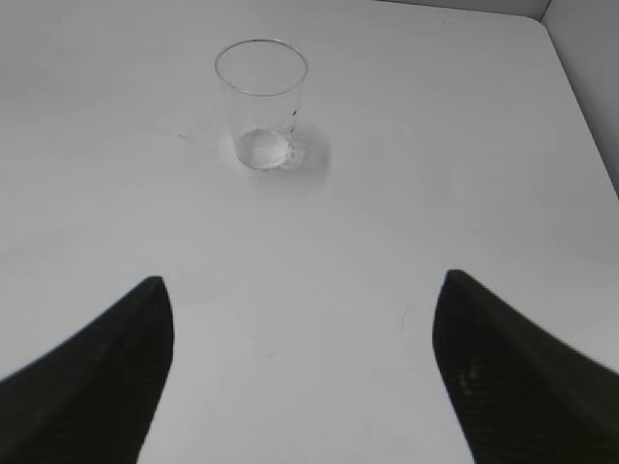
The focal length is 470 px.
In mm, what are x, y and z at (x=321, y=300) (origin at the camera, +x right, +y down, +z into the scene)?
(7, 64, 354)

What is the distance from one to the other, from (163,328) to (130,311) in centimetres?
1.7

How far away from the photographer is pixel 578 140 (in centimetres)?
47.8

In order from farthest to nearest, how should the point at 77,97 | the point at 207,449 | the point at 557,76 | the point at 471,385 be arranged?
the point at 557,76, the point at 77,97, the point at 207,449, the point at 471,385

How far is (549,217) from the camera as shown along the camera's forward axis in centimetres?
41.6

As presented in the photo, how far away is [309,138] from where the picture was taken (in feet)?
1.491

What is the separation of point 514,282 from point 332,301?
0.145 meters

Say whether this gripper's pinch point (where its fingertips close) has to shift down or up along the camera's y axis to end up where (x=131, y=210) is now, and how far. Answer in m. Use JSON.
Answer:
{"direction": "up", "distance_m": 0.029}

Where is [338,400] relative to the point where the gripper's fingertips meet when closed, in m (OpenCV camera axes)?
(0.018, 0.096, 0.190)

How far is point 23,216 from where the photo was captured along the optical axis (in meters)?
0.380

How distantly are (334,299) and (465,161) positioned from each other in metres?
0.196

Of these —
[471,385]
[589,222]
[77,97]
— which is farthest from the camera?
[77,97]

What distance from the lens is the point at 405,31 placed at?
576 millimetres

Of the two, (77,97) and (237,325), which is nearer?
(237,325)

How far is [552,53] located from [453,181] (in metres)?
0.260

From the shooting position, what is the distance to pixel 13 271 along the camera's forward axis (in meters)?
0.351

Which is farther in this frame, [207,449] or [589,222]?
[589,222]

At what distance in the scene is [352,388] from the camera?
31.7 cm

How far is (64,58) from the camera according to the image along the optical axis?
50.1 cm

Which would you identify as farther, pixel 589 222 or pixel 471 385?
pixel 589 222

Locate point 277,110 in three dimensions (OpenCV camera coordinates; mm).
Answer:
(-27, -81, 372)

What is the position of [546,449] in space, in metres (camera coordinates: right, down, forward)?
(0.036, 0.036, 0.074)

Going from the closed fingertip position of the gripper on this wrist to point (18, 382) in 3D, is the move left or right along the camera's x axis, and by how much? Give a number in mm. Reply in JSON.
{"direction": "left", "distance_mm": 44}

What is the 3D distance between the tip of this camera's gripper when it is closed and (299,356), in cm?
21.9

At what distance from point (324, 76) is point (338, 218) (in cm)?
19.0

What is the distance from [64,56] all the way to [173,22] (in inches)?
4.92

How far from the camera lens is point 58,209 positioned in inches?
15.21
